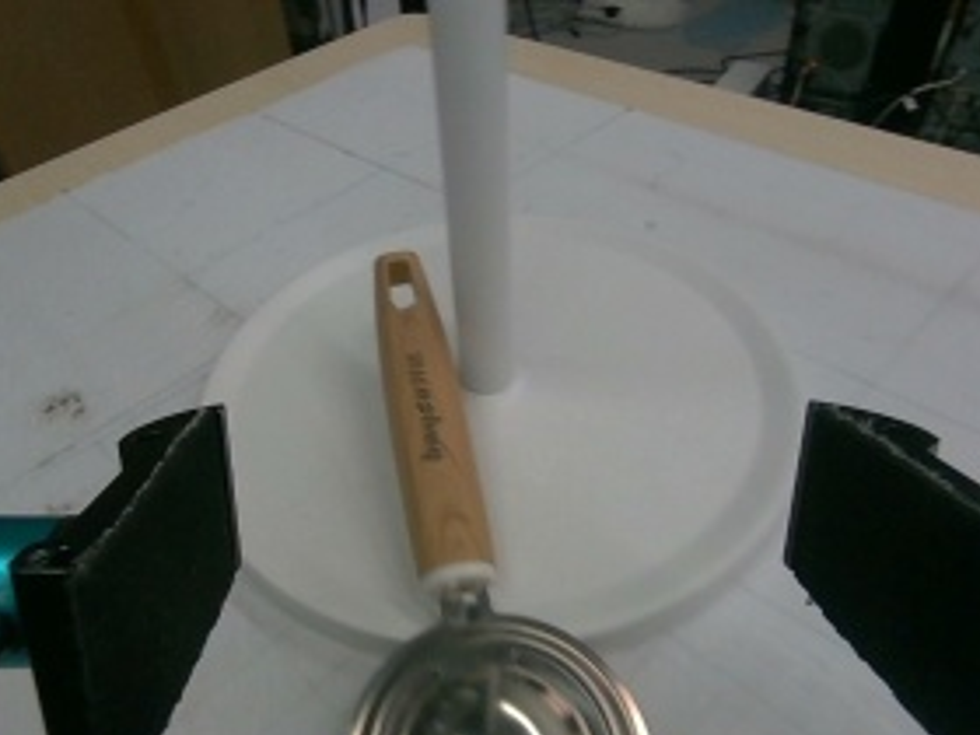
Can I get the width of the wooden handle @ [421, 393]?
A) 1.0 cm
B) 2.2 cm
B) 2.2 cm

Distance of the wooden handle @ [421, 393] from the lens?
A) 16.0 cm
B) 22.9 cm
C) 11.2 cm
B) 22.9 cm

